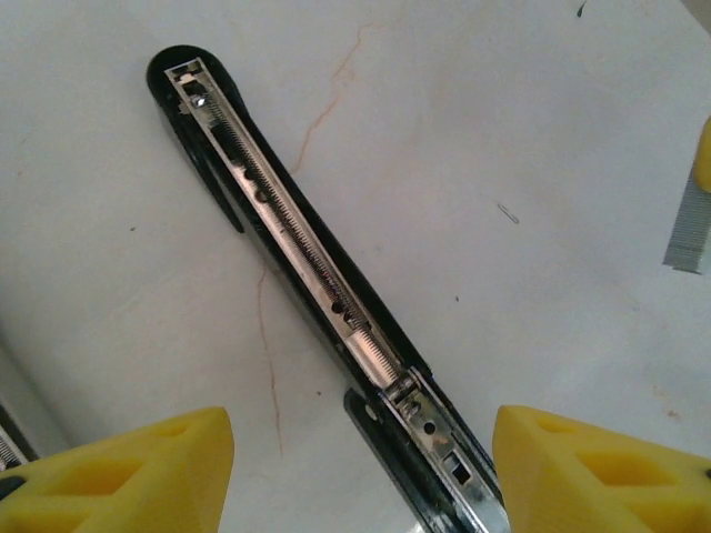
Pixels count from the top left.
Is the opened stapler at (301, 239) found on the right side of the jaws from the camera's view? No.
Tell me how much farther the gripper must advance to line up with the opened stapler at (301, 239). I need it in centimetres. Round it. 7
